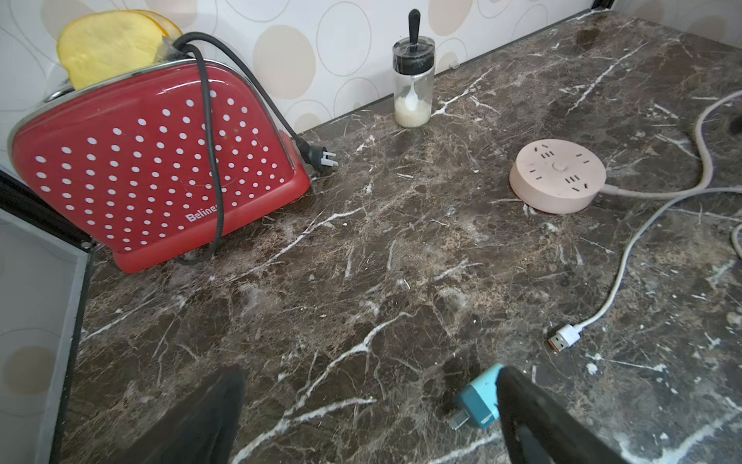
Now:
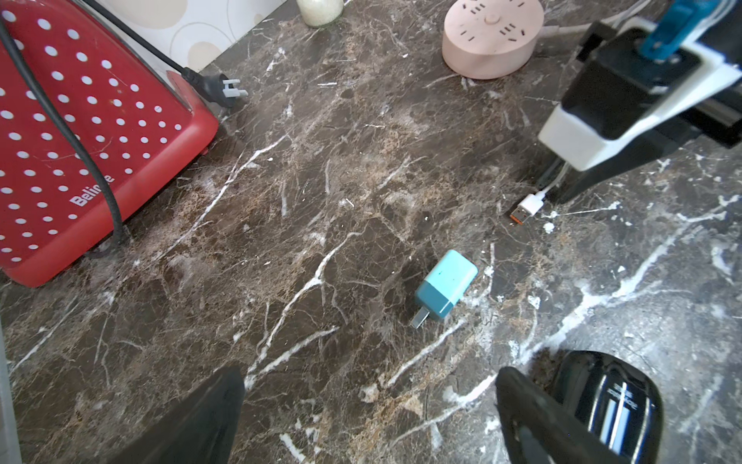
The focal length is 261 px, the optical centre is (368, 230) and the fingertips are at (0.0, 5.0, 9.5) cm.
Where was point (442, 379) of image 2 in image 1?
out of view
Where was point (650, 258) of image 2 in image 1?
[696, 435]
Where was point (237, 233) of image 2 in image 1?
[303, 280]
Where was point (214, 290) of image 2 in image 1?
[271, 325]
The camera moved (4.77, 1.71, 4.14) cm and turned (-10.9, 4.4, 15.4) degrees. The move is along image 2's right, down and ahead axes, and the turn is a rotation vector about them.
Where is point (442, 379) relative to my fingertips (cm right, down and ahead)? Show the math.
Same point in image 1: out of view, so can't triangulate
Depth by eye ~ 20.6 cm
Right of the camera ~ 5.9 cm
Down from the camera ~ 11.0 cm
From the fingertips = (right, down, depth) - fingertips = (5.9, 11.0, 20.6) - (0.0, 5.0, 9.5) = (5.9, 6.0, 11.1) cm
Between the fingers? no
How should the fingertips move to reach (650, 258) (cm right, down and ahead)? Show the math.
Same point in image 1: (696, 435)
Lens distortion: small, but non-square pixels can throw off triangulation
Depth by eye ~ 20.6 cm
Right of the camera ~ 22.4 cm
Down from the camera ~ 2.1 cm
From the fingertips = (right, down, depth) - fingertips = (22.4, 2.1, 20.6) - (0.0, 5.0, 9.5) = (22.4, -2.9, 11.1) cm
Between the fingers? no
